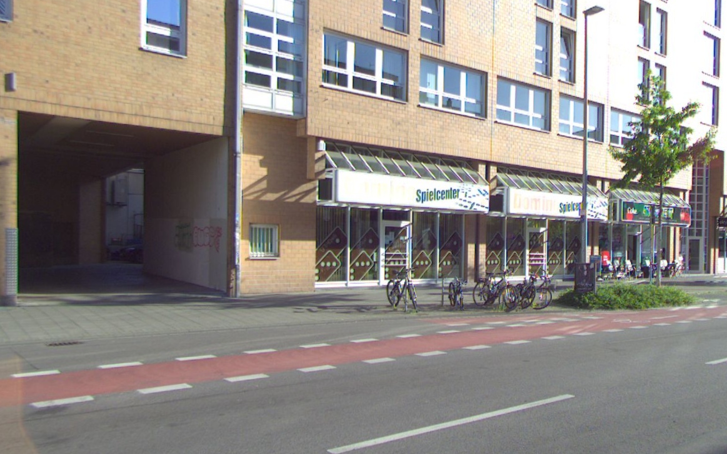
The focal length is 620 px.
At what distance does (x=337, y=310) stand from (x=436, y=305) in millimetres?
2852

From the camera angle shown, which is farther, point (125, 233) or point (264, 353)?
point (125, 233)

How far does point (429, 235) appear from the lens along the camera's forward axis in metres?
23.0

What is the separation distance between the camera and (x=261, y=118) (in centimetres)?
1914

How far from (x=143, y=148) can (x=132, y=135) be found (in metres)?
2.66

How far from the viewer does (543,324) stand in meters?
12.9

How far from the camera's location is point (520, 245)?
25.8 m

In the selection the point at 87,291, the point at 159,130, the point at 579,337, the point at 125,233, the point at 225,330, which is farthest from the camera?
the point at 125,233

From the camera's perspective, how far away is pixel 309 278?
20.0m

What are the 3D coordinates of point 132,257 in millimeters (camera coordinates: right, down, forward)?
(-11945, 1566, 33877)

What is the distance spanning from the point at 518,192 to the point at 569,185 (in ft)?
16.2

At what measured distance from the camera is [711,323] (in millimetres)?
12744

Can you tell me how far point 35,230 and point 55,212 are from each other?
3135 mm

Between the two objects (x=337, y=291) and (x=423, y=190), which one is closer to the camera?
(x=337, y=291)

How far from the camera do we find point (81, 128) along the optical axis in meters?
18.2

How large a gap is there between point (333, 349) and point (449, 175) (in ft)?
43.3

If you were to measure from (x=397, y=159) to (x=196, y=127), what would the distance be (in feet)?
22.6

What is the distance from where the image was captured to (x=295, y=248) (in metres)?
19.7

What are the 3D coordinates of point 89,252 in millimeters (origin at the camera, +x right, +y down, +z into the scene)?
(-13136, 1219, 31655)

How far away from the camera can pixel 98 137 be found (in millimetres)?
19696

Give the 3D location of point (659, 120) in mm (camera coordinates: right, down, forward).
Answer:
(10072, -3513, 20276)

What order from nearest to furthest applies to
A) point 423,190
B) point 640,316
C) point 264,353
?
1. point 264,353
2. point 640,316
3. point 423,190

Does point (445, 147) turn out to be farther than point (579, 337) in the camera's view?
Yes
